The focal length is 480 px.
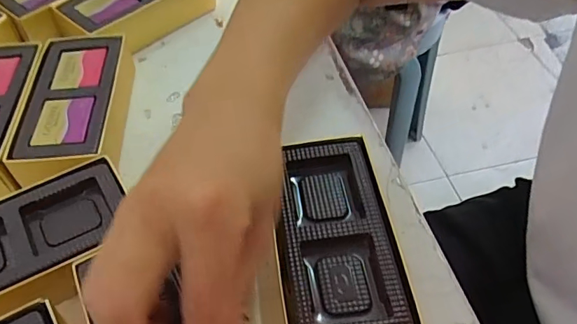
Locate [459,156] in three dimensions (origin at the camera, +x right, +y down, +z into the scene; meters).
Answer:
(0.437, -0.009, 1.285)

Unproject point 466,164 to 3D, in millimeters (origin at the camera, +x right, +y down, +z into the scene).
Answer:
(449, 13, 1267)

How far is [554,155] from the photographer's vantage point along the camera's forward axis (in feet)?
0.970

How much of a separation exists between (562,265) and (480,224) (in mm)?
142

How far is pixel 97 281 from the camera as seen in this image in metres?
0.154

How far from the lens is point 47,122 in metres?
0.276

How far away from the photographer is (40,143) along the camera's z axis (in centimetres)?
26.5

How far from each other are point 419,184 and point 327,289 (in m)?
1.072

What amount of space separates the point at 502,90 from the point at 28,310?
142.8 cm

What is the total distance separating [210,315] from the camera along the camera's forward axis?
0.526ft

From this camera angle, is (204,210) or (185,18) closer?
(204,210)

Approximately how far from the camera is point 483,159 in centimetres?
127.7

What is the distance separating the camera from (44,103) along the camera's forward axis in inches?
11.34

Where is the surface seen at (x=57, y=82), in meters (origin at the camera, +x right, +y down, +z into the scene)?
(-0.149, -0.050, 0.301)

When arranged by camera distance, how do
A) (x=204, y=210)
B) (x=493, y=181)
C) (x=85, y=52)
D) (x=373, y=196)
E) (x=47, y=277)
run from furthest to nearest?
1. (x=493, y=181)
2. (x=85, y=52)
3. (x=373, y=196)
4. (x=47, y=277)
5. (x=204, y=210)

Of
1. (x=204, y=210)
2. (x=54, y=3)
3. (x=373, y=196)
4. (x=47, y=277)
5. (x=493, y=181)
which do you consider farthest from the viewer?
(x=493, y=181)

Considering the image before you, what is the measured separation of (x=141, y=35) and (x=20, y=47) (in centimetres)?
8.6

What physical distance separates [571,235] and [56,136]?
1.006 feet

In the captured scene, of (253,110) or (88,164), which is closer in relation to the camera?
(253,110)

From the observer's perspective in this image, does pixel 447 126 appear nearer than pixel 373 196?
No

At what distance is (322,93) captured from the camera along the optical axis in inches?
13.43

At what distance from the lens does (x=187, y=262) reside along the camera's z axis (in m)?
0.158

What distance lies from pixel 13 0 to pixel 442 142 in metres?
1.154
